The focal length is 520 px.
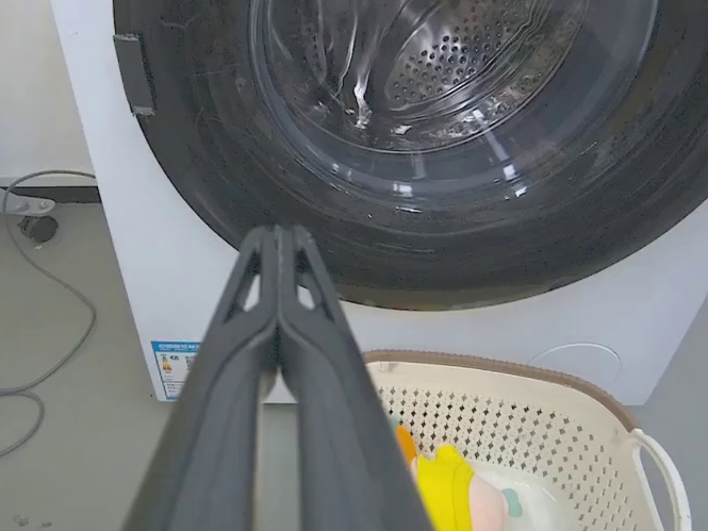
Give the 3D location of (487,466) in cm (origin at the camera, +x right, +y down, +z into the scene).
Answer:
(15.0, 23.0, 64.5)

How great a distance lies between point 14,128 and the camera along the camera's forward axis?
97.8 cm

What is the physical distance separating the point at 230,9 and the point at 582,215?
1.129 feet

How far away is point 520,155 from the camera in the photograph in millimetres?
488

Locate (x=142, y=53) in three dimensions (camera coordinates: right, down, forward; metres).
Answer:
(-0.154, -0.154, 0.353)

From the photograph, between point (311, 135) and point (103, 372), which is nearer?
point (311, 135)

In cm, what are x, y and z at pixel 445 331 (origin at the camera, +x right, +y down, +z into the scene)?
(9.8, 7.1, 59.7)

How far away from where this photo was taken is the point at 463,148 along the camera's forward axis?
495 mm

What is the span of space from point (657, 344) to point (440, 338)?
0.242 m

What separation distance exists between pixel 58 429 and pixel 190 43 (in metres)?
0.559

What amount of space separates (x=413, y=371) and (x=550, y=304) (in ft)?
0.525

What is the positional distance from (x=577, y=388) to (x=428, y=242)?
0.225m

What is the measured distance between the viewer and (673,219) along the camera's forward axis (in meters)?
0.468

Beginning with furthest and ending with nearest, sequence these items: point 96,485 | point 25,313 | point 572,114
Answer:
point 25,313, point 96,485, point 572,114

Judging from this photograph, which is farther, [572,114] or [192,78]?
[572,114]

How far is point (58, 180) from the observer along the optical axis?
41.72 inches

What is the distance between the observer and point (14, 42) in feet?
2.841

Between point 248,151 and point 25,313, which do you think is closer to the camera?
point 248,151

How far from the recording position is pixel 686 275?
0.561 metres

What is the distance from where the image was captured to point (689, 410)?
28.98 inches

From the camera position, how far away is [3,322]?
81.6cm

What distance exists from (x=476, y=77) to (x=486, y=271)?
0.580 feet

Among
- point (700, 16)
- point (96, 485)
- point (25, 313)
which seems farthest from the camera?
point (25, 313)
